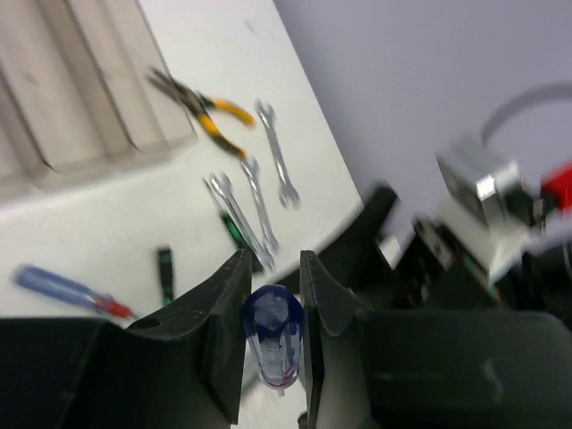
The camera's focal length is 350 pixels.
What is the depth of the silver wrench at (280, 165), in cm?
58.5
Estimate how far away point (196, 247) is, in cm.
43.3
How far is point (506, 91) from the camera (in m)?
0.545
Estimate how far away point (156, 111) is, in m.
0.439
